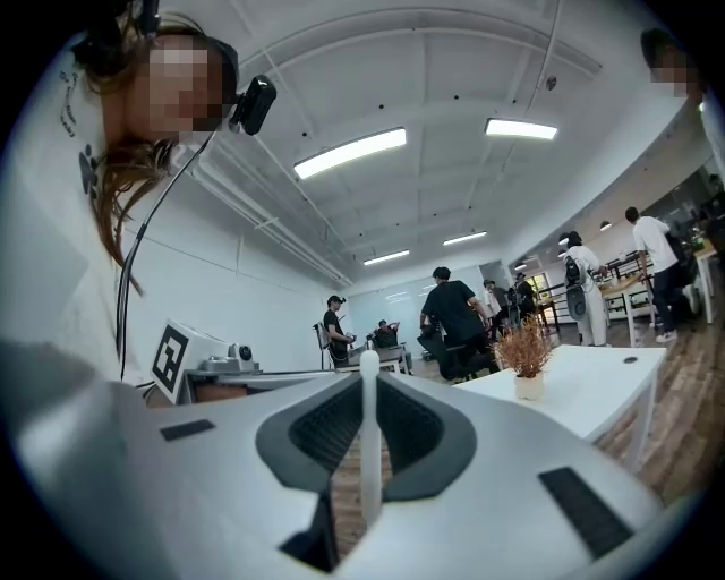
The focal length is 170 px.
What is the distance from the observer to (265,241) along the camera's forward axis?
2.780m

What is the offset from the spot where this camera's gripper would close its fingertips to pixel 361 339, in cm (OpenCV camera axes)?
(-12.8, 166.9, 540.0)

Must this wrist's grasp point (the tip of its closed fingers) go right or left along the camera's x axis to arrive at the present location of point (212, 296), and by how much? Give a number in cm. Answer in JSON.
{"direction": "left", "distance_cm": 189.7}

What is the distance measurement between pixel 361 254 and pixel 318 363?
3665 millimetres

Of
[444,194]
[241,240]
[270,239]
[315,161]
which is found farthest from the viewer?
[444,194]

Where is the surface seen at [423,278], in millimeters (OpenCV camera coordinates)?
(1875, -299, 5458)

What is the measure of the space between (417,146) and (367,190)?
52.28 inches

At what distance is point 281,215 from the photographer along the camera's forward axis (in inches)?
118.69

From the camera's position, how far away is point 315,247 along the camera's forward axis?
418.9 cm

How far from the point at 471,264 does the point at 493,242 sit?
1.247 m

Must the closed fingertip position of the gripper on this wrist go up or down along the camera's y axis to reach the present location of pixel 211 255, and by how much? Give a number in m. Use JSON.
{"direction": "up", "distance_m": 0.461}

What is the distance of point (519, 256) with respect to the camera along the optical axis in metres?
4.157

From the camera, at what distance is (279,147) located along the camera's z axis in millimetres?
1920

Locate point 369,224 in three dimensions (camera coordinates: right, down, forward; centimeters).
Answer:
(10.4, -170.0, 450.0)

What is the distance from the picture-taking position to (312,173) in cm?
168.1

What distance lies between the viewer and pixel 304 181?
278.4 centimetres

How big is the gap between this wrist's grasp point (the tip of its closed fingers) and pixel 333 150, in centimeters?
202.3

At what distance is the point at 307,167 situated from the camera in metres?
1.587

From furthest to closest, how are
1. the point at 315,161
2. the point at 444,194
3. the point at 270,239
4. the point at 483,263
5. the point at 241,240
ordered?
the point at 483,263, the point at 444,194, the point at 270,239, the point at 241,240, the point at 315,161

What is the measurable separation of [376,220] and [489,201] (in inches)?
131.63

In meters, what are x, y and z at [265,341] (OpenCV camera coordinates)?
(-1.590, 0.862, 2.420)

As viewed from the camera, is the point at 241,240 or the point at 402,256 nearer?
the point at 241,240

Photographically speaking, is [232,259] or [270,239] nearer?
[232,259]

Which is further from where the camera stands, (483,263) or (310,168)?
(483,263)

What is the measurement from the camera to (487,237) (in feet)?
17.079

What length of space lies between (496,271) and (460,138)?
467.2 centimetres

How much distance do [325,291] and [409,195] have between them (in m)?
3.335
